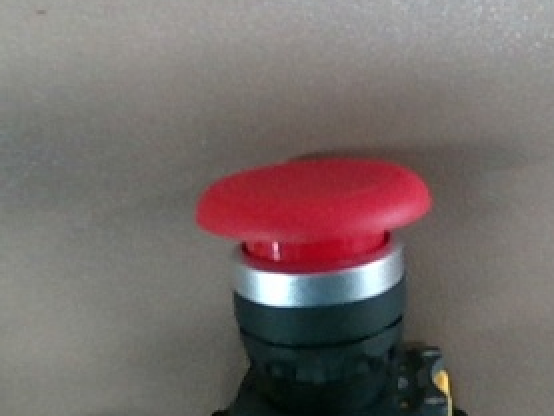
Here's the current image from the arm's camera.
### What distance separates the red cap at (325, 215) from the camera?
4.8 inches.

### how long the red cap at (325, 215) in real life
1.5 inches.

